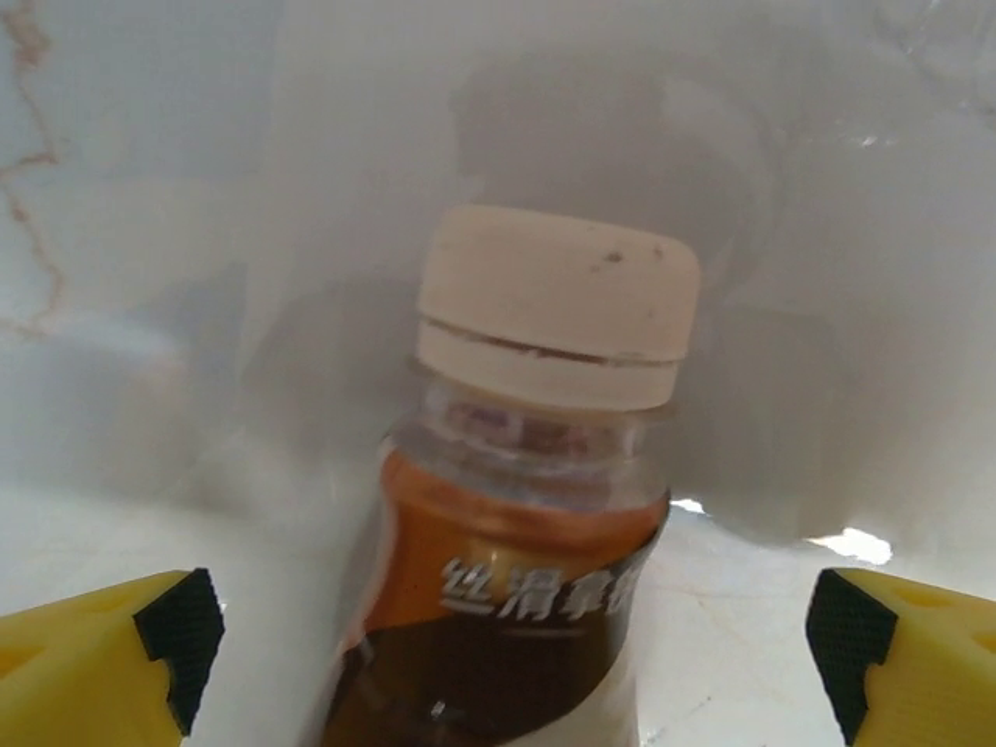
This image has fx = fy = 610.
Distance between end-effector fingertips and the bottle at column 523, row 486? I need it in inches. 1.0 in.
